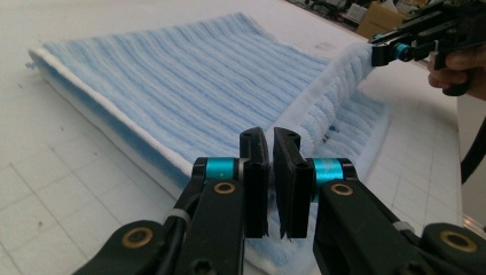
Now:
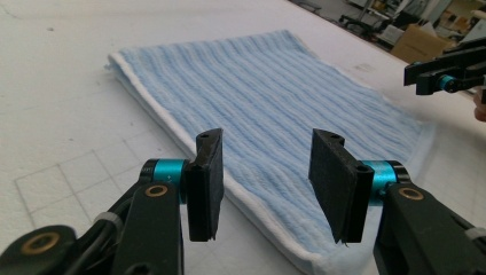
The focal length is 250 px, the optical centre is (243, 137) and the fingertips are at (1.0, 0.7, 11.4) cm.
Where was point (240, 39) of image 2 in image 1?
[189, 26]
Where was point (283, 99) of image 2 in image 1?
[237, 85]
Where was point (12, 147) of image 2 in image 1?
out of view
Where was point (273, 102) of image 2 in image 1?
[226, 90]
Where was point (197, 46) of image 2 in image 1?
[140, 36]
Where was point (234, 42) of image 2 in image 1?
[183, 30]
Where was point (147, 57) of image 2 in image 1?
[78, 49]
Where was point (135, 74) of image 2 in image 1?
[63, 65]
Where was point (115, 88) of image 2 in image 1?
[42, 91]
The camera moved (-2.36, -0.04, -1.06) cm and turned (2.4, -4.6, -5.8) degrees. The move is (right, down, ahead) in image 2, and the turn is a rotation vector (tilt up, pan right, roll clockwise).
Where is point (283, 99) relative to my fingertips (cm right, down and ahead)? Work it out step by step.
Match in image 1: (237, 85)
Lens distortion: small
Without the rotation = (237, 85) rotated by (-2.4, 4.6, 5.8) degrees = (262, 96)
Parallax in x = 262 - 283 = -21 px
Pixels from centre = 262 - 243 = 19 px
Depth = (focal length × move right - pixels from centre × move ahead) / parallax = (250 × (-2.36) - 19 × (-1.06)) / (-21) = (-590 - (-20.14)) / (-21) = -569.86 / (-21) = 27.1 cm
Right of the camera = (x - centre x) × depth / focal length = (283 - 243) × 27.1 / 250 = 4.3 cm
Down from the camera = (y - centre y) × depth / focal length = (99 - 137) × 27.1 / 250 = -4.1 cm
From the fingertips = (right, down, depth) - fingertips = (4.3, -4.1, 27.1) - (1.0, 0.7, 11.4) = (3.3, -4.8, 15.7) cm
If I closed now, would that point be between the fingertips? no
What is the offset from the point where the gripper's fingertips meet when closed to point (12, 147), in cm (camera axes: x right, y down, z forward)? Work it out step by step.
Match in image 1: out of view, so can't triangulate
Depth ≈ 14.5 cm
Right of the camera ≈ -13.6 cm
Down from the camera ≈ 0.6 cm
From the fingertips = (right, down, depth) - fingertips = (-13.6, 0.6, 14.5) - (1.0, 0.7, 11.4) = (-14.6, -0.1, 3.1) cm
If I closed now, would that point be between the fingertips? no
